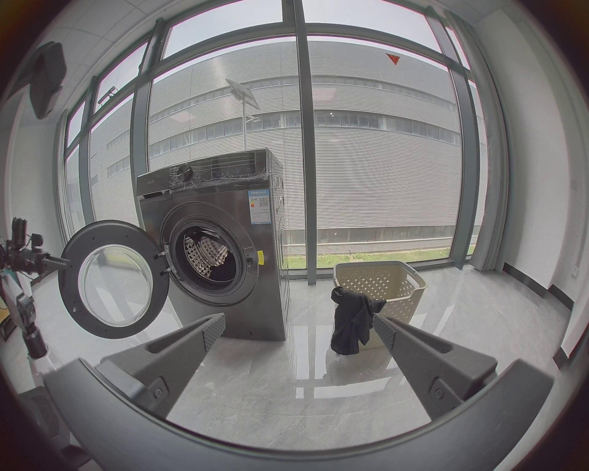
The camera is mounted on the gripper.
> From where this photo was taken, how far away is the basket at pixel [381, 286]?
0.757m.
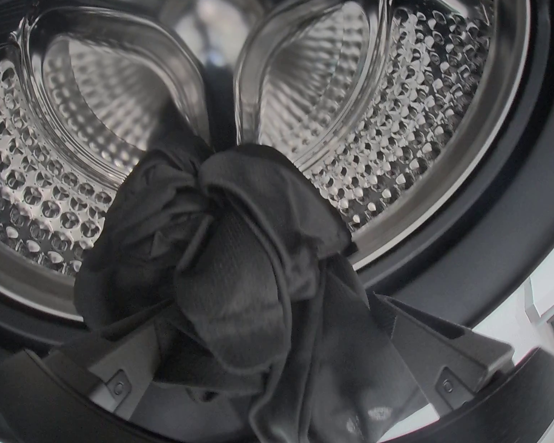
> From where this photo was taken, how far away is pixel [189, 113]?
0.182m.
